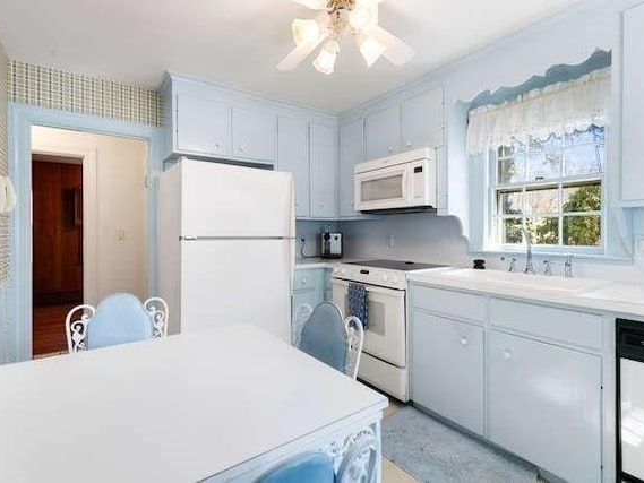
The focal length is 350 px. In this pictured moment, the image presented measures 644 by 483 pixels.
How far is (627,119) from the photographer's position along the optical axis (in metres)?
1.72

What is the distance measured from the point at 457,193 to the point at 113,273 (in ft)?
11.9

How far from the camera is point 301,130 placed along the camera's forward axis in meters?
3.40

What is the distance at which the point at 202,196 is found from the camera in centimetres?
231

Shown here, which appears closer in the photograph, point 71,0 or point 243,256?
point 71,0

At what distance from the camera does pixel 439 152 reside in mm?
2595

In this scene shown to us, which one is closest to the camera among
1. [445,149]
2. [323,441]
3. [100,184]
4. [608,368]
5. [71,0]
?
[323,441]

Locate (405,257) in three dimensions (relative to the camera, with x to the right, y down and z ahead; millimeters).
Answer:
(754, 144, 3210)

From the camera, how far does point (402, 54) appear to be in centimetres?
176

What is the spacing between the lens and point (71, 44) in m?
2.20

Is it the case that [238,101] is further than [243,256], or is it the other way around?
[238,101]

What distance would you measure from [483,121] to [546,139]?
0.41 meters

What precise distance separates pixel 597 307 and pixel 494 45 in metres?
1.65

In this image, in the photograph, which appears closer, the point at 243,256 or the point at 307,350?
the point at 307,350

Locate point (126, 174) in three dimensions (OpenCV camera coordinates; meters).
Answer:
(-2.23, -0.76, 3.98)

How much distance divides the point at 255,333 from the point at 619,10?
2.32 m

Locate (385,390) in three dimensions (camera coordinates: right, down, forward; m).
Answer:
(0.45, 1.06, 2.53)

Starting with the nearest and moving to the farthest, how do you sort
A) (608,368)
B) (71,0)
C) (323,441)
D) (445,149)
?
(323,441) < (608,368) < (71,0) < (445,149)

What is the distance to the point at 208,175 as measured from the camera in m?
2.34

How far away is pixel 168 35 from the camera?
2.10 m

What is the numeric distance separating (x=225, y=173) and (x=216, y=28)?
33.7 inches

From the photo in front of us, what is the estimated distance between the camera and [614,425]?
148 cm

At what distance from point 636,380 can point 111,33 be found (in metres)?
3.13
